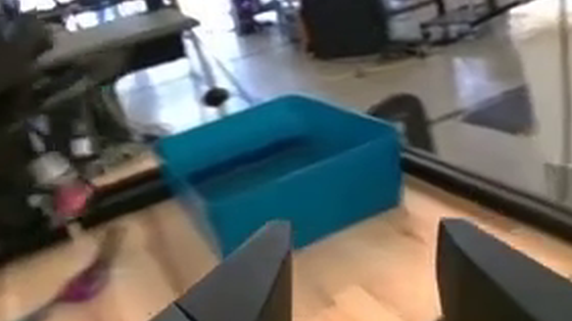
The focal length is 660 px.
Q: Camera distance of pixel (x=260, y=78)? A rough figure will do.
A: About 4.8 m.
Q: So how far away from us is pixel (x=397, y=76) in this picture? A rough figure will do.
A: About 4.3 m.
Q: I'd like the distance from the camera to pixel (x=274, y=105). A rough figure will do.
A: About 0.8 m.
Q: Is pixel (x=242, y=152) further away from the camera than pixel (x=278, y=58)?
A: No.
Q: Let me know the depth of pixel (x=342, y=41). A rough figure will do.
A: About 5.0 m.
Q: What is the depth value of pixel (x=137, y=317)? A rough figure will do.
A: About 0.5 m.
Q: Could you work out the distance between pixel (x=274, y=105) and pixel (x=137, y=317)? A rough figure will do.
A: About 0.3 m.
